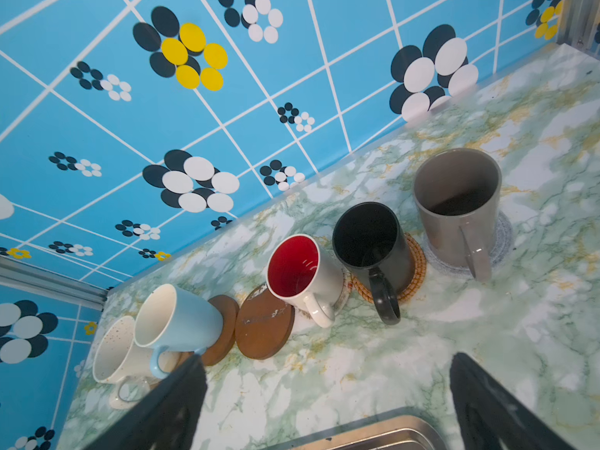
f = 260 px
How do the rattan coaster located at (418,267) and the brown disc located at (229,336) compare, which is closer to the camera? rattan coaster
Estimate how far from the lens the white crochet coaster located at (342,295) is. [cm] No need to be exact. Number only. 37
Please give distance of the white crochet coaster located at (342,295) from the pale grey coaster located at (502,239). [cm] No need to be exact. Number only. 22
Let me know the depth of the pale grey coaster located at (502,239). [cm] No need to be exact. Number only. 29
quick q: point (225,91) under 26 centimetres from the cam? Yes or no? no
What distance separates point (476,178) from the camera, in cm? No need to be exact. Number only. 26
